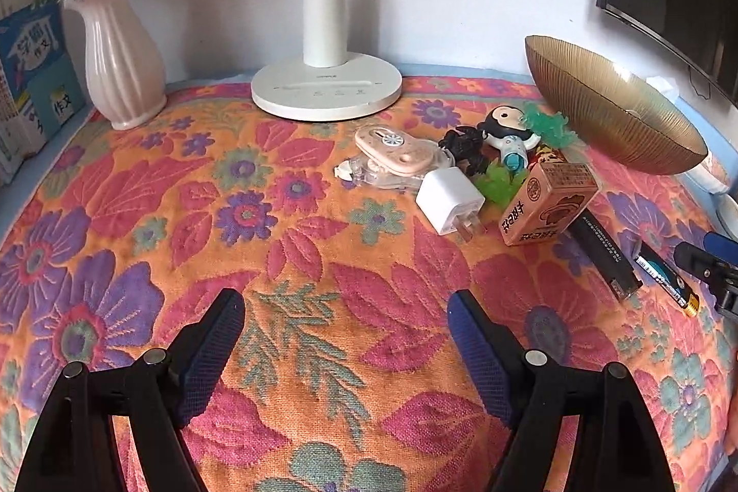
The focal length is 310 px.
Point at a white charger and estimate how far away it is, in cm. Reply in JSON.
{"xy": [450, 201], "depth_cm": 16.1}
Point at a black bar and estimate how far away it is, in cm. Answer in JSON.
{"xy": [605, 255], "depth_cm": 14.7}
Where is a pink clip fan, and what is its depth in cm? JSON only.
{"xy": [394, 150], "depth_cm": 19.1}
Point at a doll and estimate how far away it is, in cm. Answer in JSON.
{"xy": [507, 134], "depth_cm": 21.8}
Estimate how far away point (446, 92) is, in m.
0.311
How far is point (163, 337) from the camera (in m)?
0.128
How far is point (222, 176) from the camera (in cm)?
21.4
